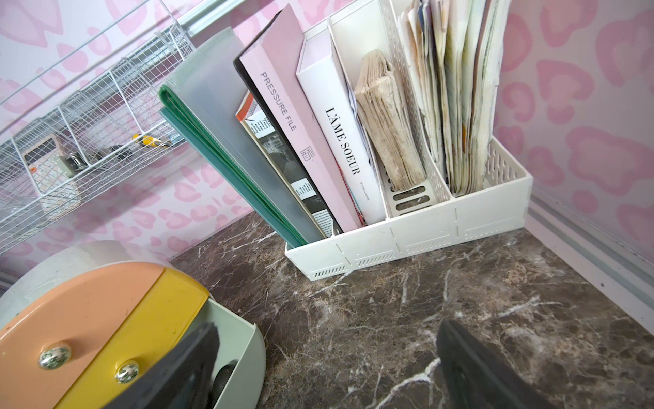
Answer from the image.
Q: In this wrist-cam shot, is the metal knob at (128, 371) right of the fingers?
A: no
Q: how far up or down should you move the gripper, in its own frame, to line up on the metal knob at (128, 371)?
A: down: 201 millimeters
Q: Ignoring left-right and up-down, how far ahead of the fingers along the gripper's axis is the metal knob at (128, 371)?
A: 98 millimeters
